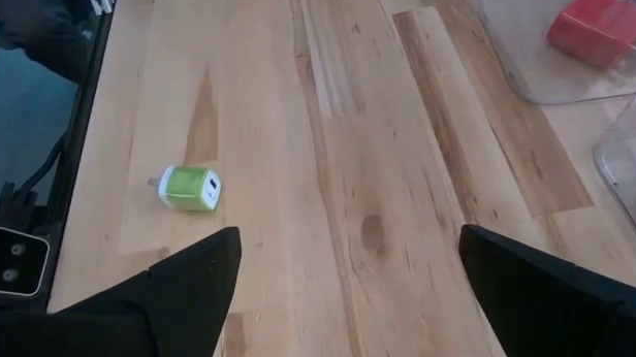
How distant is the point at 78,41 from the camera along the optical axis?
0.995 m

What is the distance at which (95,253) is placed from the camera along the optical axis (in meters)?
0.266

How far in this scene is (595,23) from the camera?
25.5cm

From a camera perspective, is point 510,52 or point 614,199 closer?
point 614,199

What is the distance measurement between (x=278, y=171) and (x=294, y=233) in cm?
5.5

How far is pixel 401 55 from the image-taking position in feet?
1.016

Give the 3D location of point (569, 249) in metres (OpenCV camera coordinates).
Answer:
(0.165, 0.047, 0.213)

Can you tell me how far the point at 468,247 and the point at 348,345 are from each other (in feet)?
0.458

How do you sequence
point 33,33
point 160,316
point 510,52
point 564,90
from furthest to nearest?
point 33,33
point 510,52
point 564,90
point 160,316

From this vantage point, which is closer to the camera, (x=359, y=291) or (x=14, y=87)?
(x=359, y=291)

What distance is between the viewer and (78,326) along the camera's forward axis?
0.146 ft

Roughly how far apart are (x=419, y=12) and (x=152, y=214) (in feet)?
1.025

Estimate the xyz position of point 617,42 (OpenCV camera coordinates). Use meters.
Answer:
(0.230, -0.104, 0.250)

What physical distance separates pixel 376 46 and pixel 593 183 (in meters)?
0.210

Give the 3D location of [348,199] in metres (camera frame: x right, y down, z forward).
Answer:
(0.023, 0.016, 0.253)

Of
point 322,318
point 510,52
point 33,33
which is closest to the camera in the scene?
point 322,318

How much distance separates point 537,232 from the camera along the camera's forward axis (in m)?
0.221

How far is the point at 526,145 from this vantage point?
250mm

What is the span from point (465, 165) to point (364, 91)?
0.354 feet

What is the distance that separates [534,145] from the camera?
0.249 meters

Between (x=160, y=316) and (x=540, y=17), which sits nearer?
(x=160, y=316)

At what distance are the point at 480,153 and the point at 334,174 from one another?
4.50 inches

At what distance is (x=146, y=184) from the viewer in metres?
0.288
